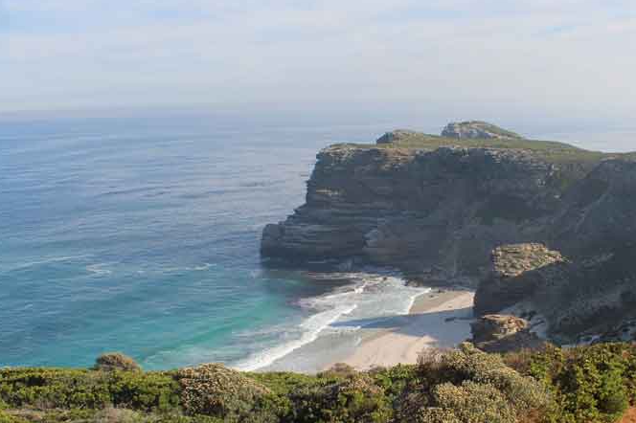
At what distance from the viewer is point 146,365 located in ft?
129

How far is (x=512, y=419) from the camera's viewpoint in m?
7.59

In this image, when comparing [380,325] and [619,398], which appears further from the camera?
[380,325]

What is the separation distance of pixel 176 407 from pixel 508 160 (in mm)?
60928

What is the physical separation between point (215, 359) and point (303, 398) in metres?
28.5

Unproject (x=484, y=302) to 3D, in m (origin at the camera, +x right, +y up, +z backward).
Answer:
(12.92, -7.10, -49.25)

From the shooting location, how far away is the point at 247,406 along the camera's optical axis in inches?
483

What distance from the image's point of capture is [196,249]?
6857 centimetres

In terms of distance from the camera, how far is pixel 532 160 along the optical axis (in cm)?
6846

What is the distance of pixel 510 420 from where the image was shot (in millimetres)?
7483

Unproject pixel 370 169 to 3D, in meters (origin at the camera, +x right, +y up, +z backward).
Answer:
(6.05, 4.67, -74.29)

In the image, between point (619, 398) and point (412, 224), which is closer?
point (619, 398)

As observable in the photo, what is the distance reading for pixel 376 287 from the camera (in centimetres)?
5927

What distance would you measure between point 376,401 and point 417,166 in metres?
63.0

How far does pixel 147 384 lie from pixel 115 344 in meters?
29.9

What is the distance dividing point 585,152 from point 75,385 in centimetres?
7028

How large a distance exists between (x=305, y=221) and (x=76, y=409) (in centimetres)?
5703

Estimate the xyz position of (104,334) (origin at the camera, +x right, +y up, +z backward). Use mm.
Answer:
(-13947, -8218, -44611)

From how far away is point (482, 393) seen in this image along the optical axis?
7.86 meters

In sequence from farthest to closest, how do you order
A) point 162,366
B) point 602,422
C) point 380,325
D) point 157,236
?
point 157,236, point 380,325, point 162,366, point 602,422

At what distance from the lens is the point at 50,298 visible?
51.6 m

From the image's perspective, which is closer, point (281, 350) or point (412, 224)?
point (281, 350)

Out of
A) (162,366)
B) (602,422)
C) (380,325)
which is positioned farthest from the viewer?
(380,325)
